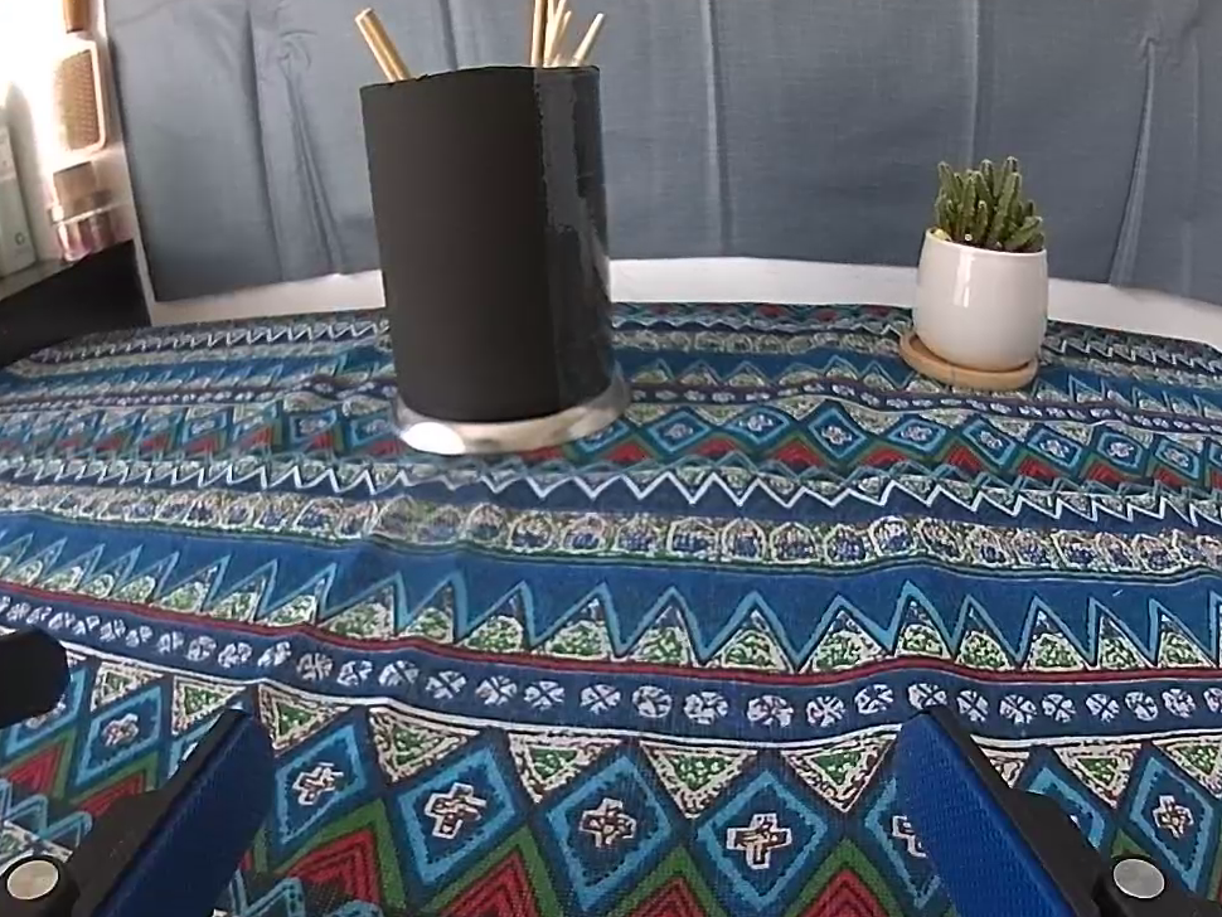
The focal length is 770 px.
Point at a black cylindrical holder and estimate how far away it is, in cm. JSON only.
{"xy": [483, 163], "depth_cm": 28.2}
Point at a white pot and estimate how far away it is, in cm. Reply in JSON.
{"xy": [979, 310], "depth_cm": 35.6}
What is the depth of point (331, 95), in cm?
57.9
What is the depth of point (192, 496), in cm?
31.8
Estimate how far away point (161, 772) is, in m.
0.183
